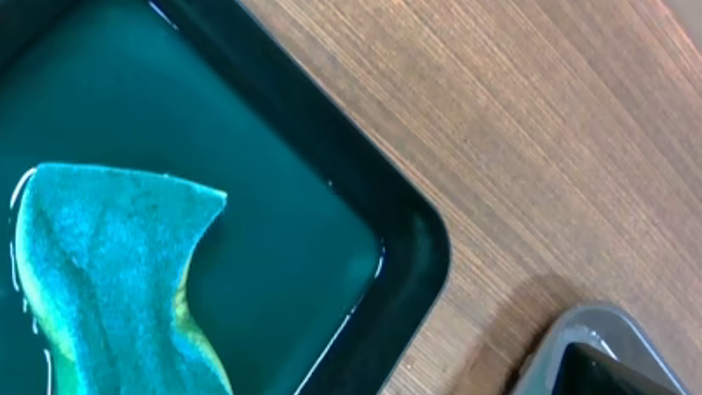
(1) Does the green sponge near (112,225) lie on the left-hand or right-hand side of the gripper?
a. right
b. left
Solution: b. left
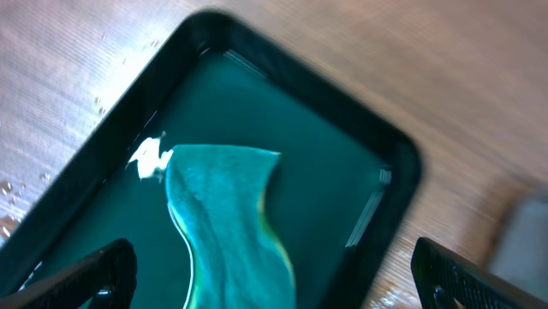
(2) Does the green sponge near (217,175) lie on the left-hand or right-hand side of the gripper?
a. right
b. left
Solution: b. left
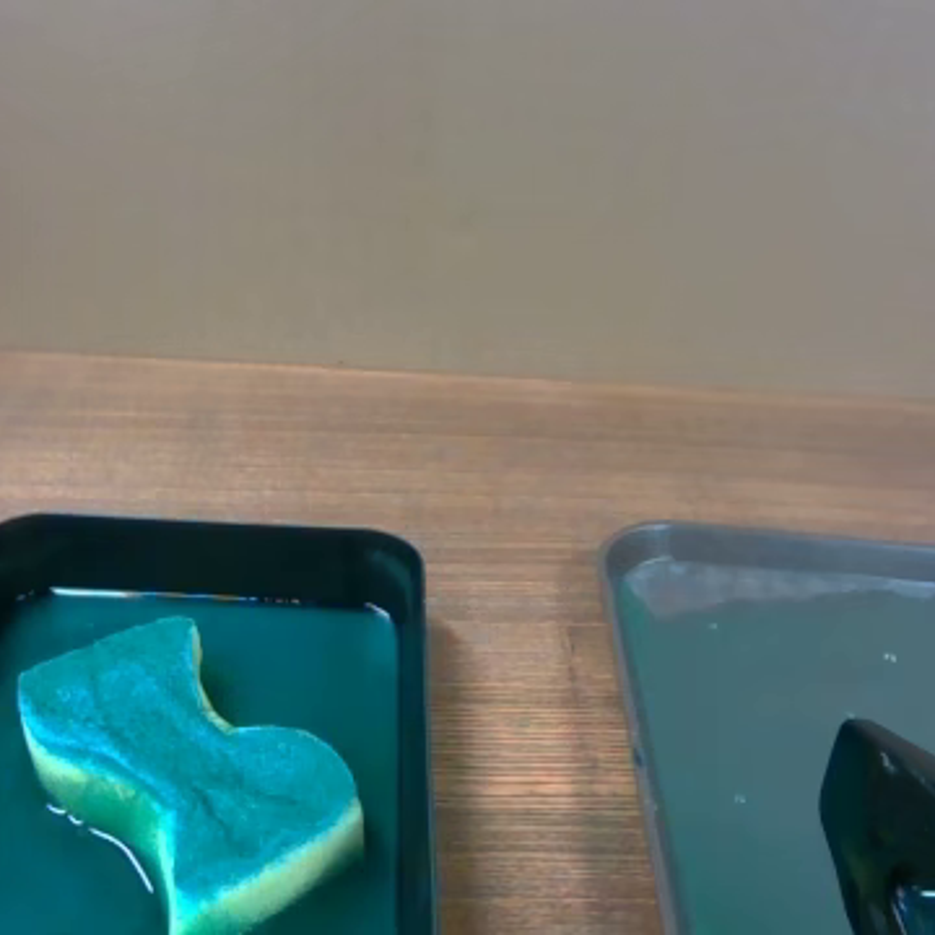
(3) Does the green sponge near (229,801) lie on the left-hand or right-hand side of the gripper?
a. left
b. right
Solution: a. left
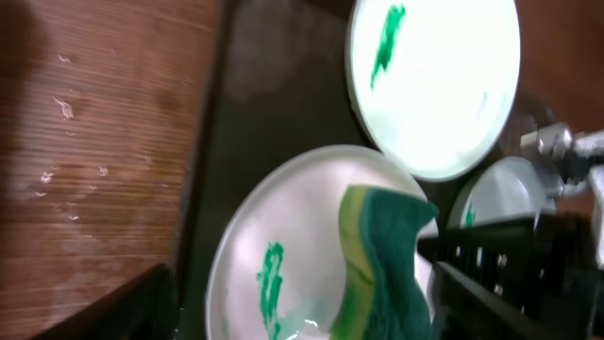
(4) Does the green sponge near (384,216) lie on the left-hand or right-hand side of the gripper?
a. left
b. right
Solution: b. right
